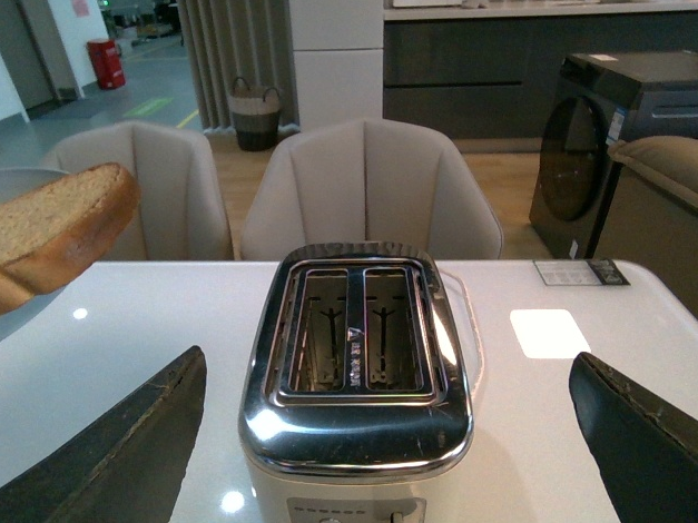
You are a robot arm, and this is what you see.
Input: How far is the small card near (578, 272) located from the toaster near (357, 383)? A rough figure will do. Use a full sentence.
Output: distance from the small card near (578, 272) to the toaster near (357, 383) is roughly 58 cm
Input: How far is point (257, 358) located from the dark appliance near (618, 137)? A rough figure will do. Use a full sentence.
Output: distance from point (257, 358) to the dark appliance near (618, 137) is roughly 172 cm
Input: How far is point (680, 466) located from point (207, 257)? A rough figure will do. Use a full sentence.
Output: distance from point (680, 466) to point (207, 257) is roughly 91 cm
Input: How far is point (662, 450) located from point (353, 155)? A rough figure will do. Use a full sentence.
Output: distance from point (662, 450) to point (353, 155) is roughly 87 cm
Input: How far is point (647, 441) located from point (455, 333)? A rough figure will do. Use a full sentence.
Output: distance from point (647, 441) to point (455, 333) is roughly 27 cm
Input: Assess if the dark appliance near (618, 137) is at a larger distance from the camera than the small card near (578, 272).
Output: Yes.
Input: How far away from the viewer does the toaster near (357, 383) sit? A rough figure will do. Use a full sentence.
Output: Measured from the camera, the toaster near (357, 383) is 30 cm away.
